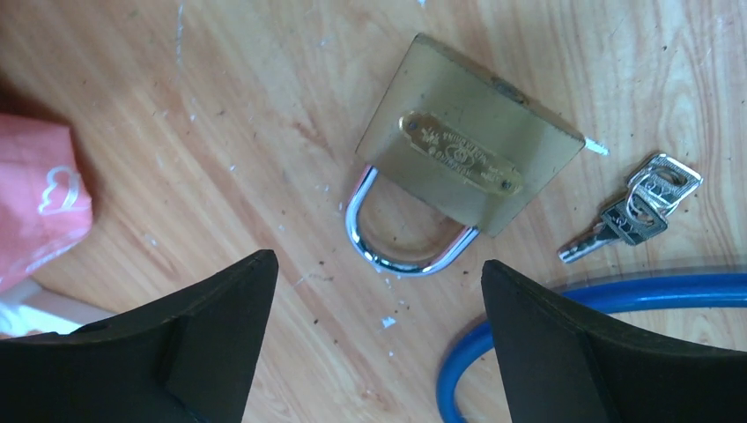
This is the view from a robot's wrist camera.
How far would the fingers have to move in a straight line to touch the small key located at x=616, y=229, in centimeters? Digits only.

9.2

State the distance between the gripper fingertips and the brass padlock. Answer in centimeters. Digits only.

5.6

